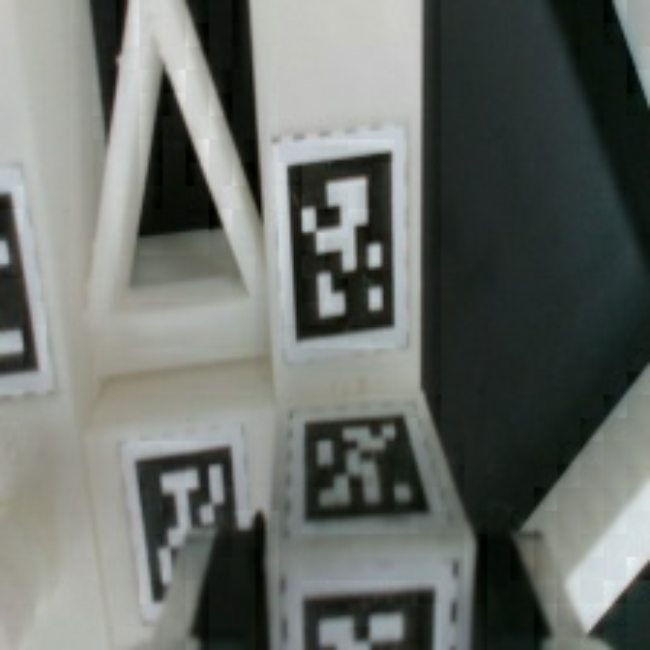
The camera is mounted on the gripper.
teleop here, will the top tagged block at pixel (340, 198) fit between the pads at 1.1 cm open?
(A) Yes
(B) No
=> B
